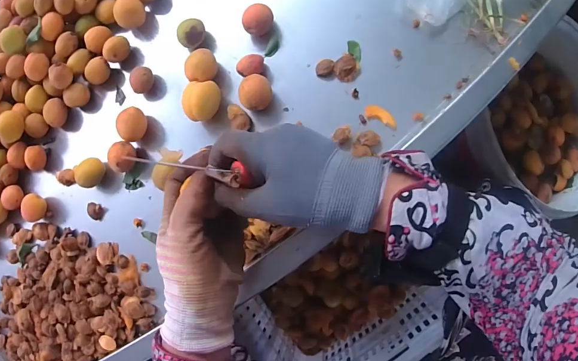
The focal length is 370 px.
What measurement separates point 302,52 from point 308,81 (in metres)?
0.037

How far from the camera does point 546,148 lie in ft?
1.697

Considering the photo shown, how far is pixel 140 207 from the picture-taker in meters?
0.408

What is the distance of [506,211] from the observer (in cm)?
25.4

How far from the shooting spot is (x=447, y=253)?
0.252 metres

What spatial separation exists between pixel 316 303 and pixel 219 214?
486mm

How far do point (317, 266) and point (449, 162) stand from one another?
333 millimetres

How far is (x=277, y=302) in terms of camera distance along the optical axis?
2.424ft

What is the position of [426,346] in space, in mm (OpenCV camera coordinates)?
(222, 250, 494)

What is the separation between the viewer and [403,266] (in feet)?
0.956

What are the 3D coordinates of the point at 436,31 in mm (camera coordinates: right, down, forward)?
(185, -172, 391)

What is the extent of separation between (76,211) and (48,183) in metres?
0.068

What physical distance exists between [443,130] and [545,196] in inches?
13.21

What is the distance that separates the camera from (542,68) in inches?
20.98

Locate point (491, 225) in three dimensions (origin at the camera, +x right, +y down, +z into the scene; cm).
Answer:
(15.5, 3.4, 24.4)

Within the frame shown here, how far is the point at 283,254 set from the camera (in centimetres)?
35.5

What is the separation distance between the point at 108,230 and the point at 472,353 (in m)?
0.471

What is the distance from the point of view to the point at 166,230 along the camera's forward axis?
267 mm
